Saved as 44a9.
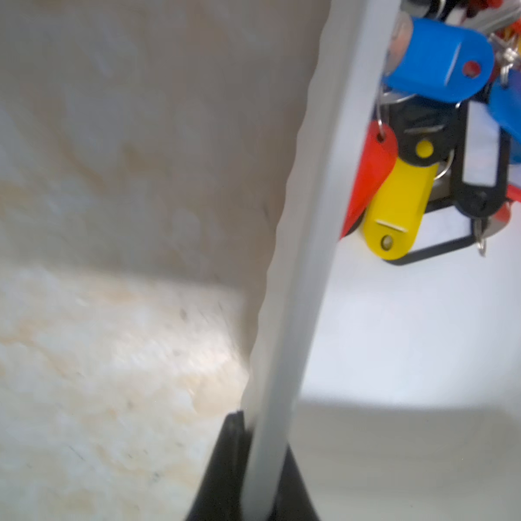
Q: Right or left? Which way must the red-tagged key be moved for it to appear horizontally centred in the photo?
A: Left
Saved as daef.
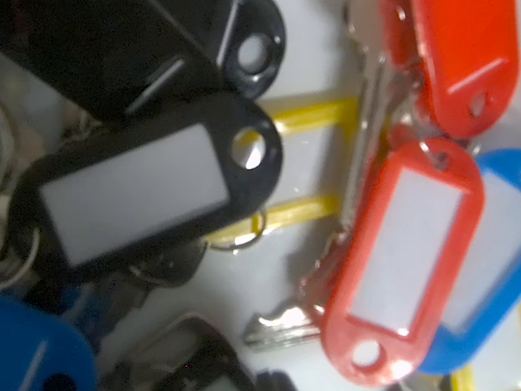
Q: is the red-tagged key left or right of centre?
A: Right
